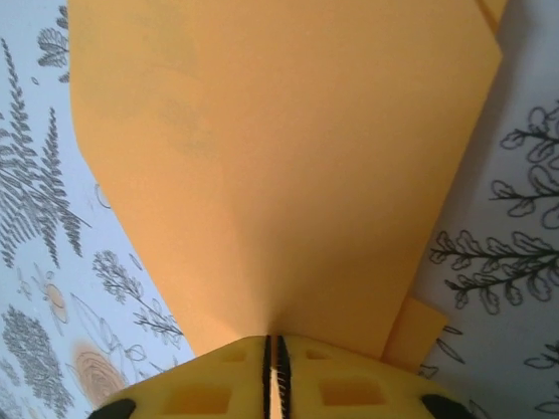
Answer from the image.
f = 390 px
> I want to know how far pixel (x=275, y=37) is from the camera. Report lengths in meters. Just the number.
0.069
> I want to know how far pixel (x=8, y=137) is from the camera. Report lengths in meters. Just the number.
0.134
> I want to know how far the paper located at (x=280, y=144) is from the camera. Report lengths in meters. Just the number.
0.076
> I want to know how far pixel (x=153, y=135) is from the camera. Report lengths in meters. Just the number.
0.094
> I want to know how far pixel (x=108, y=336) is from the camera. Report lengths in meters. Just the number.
0.141
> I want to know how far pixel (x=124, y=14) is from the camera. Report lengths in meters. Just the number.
0.087
